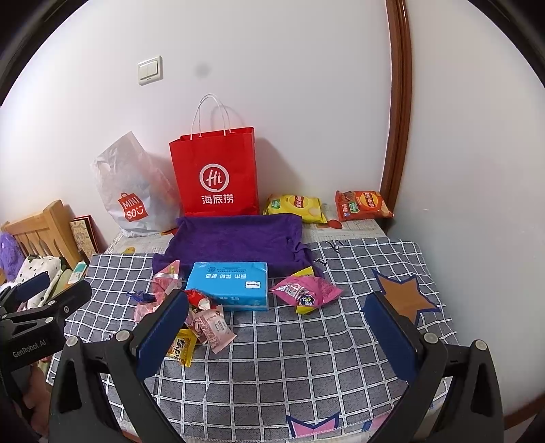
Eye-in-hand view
In the real scene, the yellow chip bag at 296,206 and the pink packet at 305,291 are separated by 333mm, point to point.
The direct distance between the spot at 207,146 and the orange chip bag at 363,204 works out to 513mm.
In this image, the depth of the yellow chip bag at 296,206 is roughly 643mm.
Along the camera's viewing axis, the spot at 207,146 is 492mm out.
The depth at the pink packet at 305,291 is 367mm.
Relative to the spot at 159,282, the orange chip bag at 363,204 is further back by 279mm.
Looking through the camera, the spot at 442,129 is about 387mm away.
